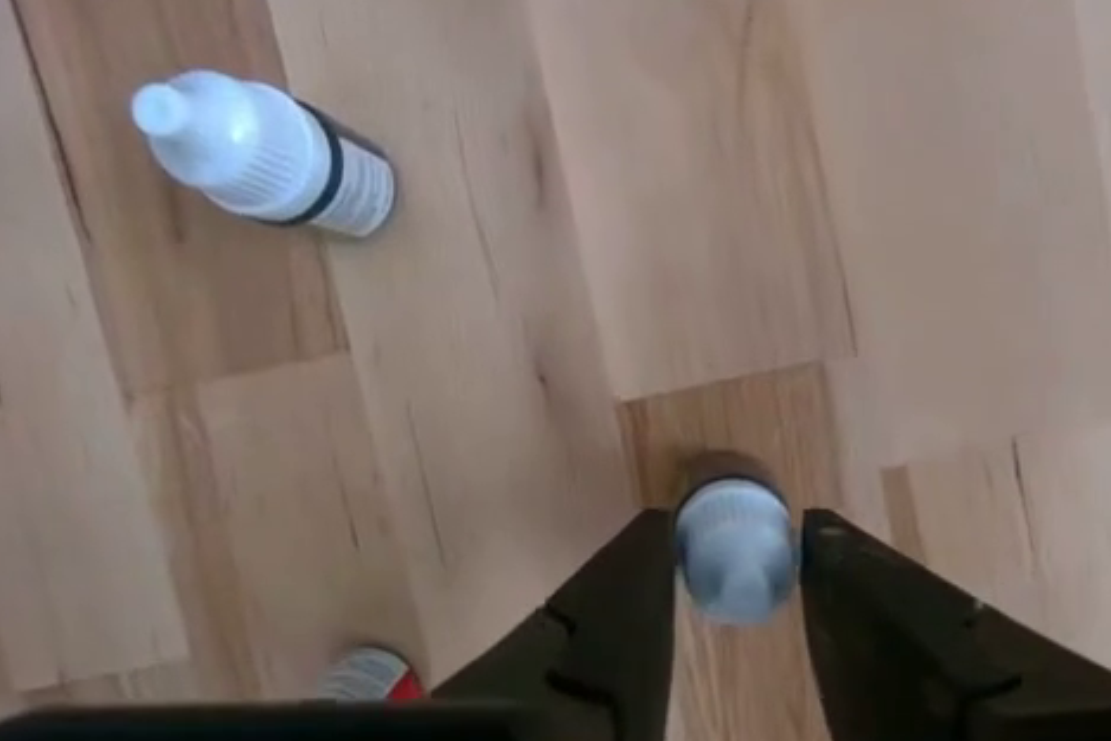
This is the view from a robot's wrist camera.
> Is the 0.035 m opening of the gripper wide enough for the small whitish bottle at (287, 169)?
Yes.
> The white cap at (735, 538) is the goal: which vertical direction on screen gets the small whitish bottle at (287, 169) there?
Down.
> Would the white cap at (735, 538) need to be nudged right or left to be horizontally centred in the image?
Left.
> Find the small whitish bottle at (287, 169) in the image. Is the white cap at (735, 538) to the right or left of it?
Right.
